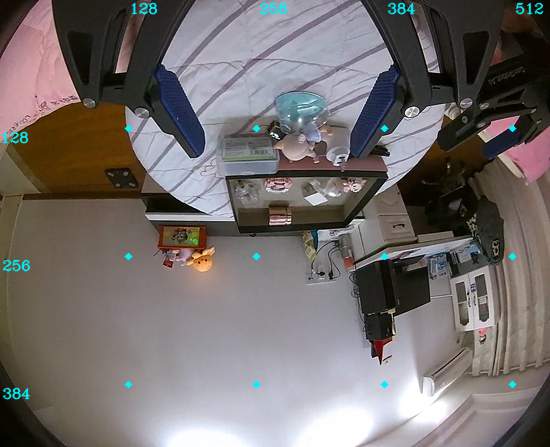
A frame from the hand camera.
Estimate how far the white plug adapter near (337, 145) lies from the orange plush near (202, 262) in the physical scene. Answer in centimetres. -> around 124.1 centimetres
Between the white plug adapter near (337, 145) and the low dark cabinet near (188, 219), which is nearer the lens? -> the white plug adapter
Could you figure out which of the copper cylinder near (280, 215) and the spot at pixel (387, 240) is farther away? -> the spot at pixel (387, 240)
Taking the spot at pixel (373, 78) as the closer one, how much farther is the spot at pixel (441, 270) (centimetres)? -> around 159.0 centimetres
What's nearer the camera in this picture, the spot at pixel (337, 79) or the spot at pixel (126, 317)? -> the spot at pixel (337, 79)
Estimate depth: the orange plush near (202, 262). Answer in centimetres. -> around 129.6 centimetres
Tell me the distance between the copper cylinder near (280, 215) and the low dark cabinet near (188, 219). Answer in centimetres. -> around 93.9 centimetres
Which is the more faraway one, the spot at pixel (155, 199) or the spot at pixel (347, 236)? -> the spot at pixel (347, 236)
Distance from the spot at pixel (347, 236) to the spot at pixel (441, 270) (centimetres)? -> around 138.6 centimetres
